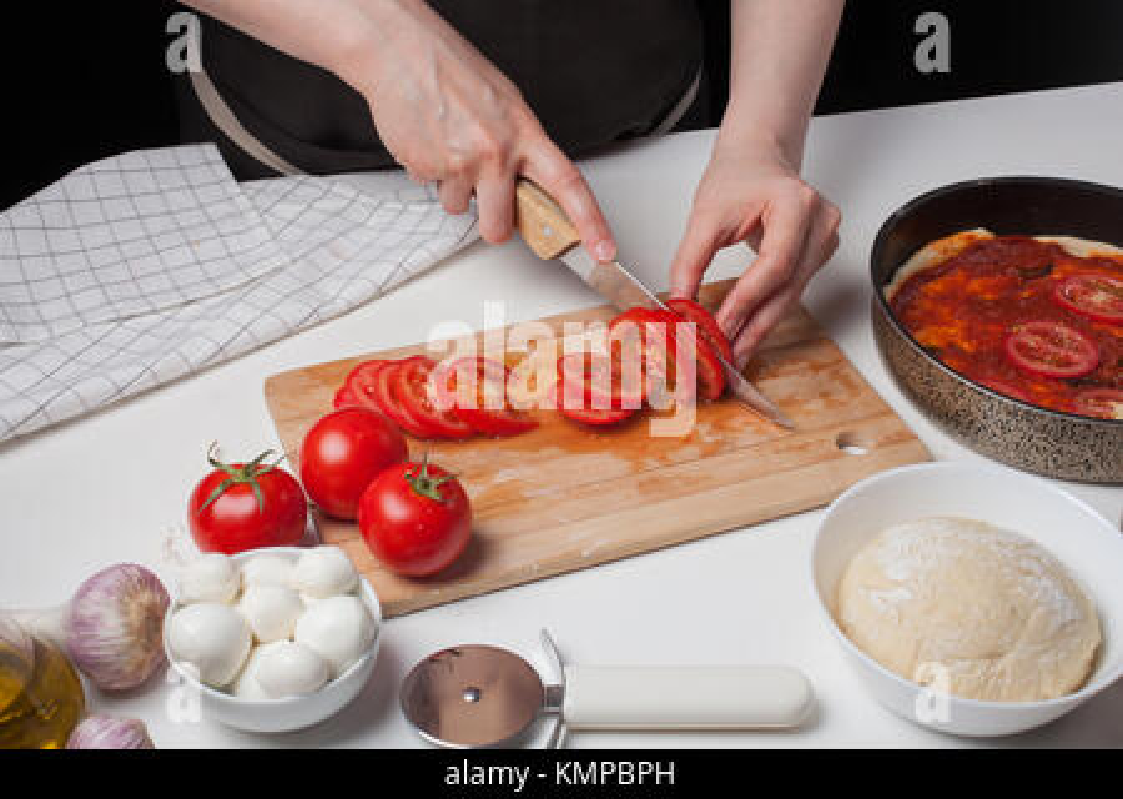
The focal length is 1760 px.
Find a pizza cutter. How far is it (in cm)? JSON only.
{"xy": [590, 697], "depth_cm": 86.2}
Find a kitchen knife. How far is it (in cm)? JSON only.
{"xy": [607, 278], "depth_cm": 110.7}
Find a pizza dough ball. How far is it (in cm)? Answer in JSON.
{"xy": [969, 612], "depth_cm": 86.3}
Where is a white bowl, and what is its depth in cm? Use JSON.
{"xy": [288, 705], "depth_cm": 83.4}
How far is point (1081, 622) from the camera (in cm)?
87.6
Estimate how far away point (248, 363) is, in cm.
113.0
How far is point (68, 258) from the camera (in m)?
1.186
